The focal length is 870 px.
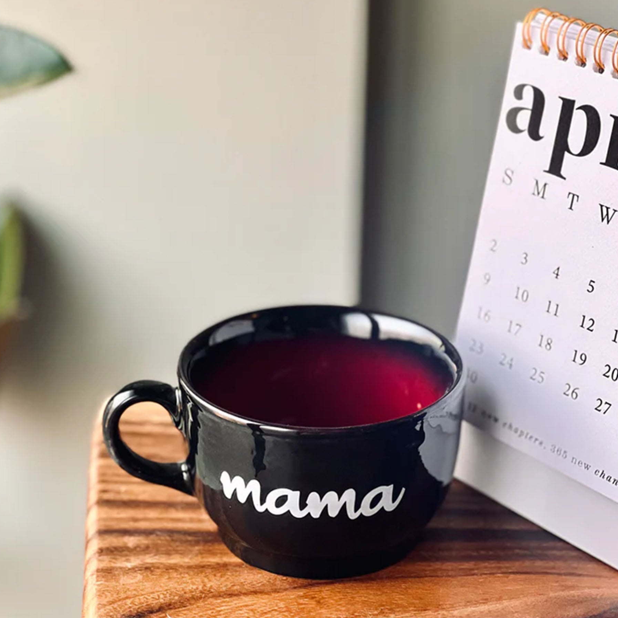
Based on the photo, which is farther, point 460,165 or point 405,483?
point 460,165

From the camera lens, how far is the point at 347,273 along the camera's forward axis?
574 millimetres

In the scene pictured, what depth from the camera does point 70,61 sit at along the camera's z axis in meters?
0.55

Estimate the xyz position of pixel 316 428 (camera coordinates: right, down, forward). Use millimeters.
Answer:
(3, 45, 331)

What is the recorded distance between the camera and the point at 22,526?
0.69m

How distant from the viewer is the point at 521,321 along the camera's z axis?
0.39 metres

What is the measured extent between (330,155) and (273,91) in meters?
0.05

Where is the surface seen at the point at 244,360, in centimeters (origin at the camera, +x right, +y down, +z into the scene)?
(-3, 2, 41)

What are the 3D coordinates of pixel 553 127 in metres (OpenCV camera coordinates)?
(0.10, -0.08, 0.36)

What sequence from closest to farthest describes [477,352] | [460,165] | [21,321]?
[477,352] < [460,165] < [21,321]

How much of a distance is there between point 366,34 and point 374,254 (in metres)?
0.14

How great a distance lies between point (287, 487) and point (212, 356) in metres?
0.09

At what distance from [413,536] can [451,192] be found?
0.21 metres

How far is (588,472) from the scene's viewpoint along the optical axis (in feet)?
1.21

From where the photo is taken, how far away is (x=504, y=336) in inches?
15.6

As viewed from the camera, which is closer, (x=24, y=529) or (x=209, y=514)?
(x=209, y=514)

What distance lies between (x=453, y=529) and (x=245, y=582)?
103 millimetres

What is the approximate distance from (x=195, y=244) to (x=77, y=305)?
10 centimetres

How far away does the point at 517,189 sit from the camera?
0.38 metres

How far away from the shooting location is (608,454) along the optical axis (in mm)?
359

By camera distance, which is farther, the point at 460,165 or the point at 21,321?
the point at 21,321

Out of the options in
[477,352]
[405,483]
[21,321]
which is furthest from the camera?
[21,321]

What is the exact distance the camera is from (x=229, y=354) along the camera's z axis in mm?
406
